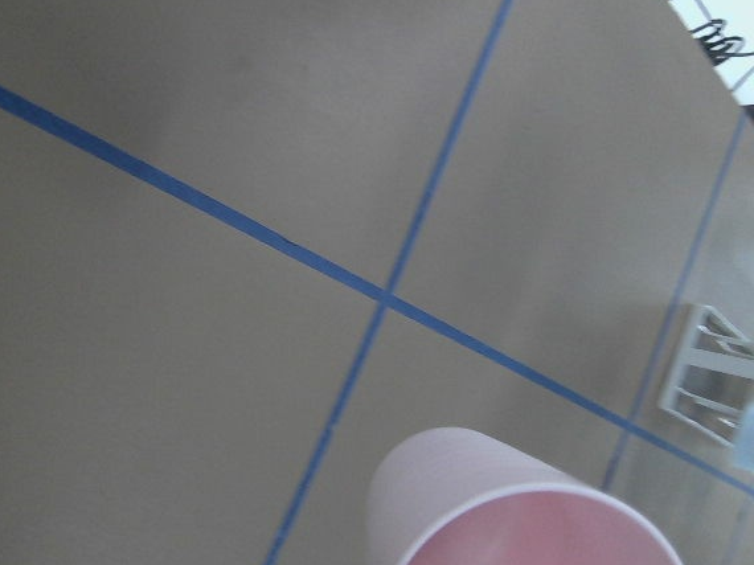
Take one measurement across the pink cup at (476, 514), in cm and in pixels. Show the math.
Actual size ≈ 7.4 cm
Edges: (367, 514), (638, 514)
Size in pixels = 638 - 367 = 271 px
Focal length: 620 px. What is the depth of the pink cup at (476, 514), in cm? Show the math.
Distance from the camera = focal length * actual size / size in pixels = 620 * 7.4 / 271 = 16.9 cm
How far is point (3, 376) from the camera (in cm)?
31.8
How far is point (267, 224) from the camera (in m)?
0.38
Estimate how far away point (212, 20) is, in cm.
35.5
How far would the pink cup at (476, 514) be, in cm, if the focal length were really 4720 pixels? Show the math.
Distance from the camera = focal length * actual size / size in pixels = 4720 * 7.4 / 271 = 128.9 cm
